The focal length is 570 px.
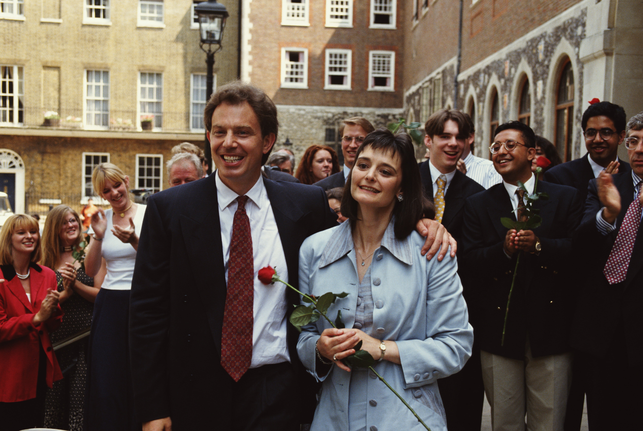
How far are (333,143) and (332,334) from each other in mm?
24648

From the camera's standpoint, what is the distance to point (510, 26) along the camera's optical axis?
42.1 ft

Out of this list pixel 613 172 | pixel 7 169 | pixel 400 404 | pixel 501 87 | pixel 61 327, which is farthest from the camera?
pixel 7 169

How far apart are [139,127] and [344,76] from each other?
9.63 metres

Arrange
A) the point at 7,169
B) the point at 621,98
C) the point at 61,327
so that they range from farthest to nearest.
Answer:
the point at 7,169 > the point at 621,98 > the point at 61,327

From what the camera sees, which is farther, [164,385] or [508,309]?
[508,309]

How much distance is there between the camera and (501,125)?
11.6 feet

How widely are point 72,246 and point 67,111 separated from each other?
23.1 metres

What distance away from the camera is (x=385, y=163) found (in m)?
2.24

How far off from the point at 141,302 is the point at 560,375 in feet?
7.63

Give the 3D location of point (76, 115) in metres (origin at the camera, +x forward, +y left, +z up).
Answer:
(25.41, 10.87, 4.41)

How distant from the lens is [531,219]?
2957 mm

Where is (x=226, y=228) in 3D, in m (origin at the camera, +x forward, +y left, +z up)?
(2.36, 0.39, -0.05)

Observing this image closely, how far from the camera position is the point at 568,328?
3.25 meters

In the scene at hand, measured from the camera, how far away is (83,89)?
2548 cm

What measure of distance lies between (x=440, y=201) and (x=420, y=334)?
1690 mm

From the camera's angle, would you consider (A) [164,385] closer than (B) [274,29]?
Yes

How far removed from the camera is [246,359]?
7.24ft

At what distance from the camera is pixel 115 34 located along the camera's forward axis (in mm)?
25406

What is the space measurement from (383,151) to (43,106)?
26.5m

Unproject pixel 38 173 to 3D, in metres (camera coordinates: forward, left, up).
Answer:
(25.08, 12.36, 1.86)

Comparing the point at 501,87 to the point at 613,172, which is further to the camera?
the point at 501,87

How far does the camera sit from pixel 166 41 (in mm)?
25531
